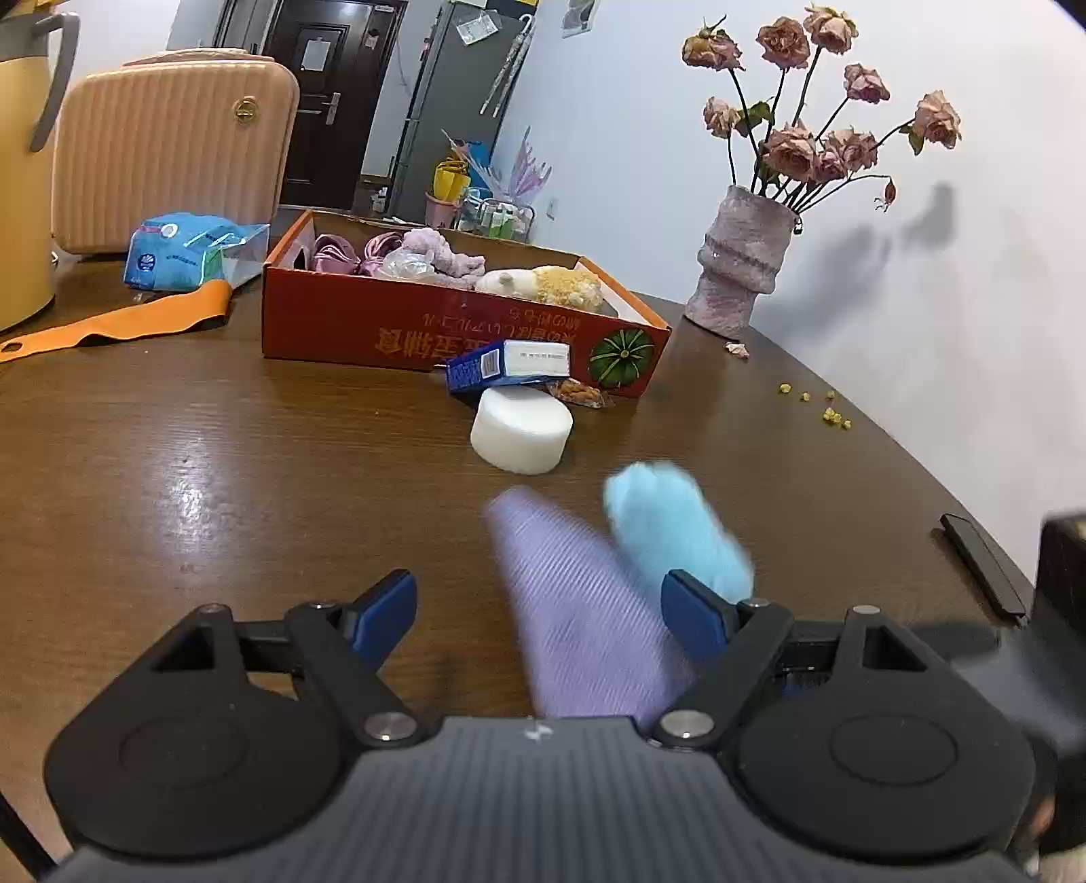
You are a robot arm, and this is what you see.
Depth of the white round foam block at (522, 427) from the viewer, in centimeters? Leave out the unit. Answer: 30
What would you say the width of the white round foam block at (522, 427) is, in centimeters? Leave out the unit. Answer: 6
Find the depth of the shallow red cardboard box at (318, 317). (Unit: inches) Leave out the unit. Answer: 13
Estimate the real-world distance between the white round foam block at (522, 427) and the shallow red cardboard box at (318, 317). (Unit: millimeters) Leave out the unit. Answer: 168
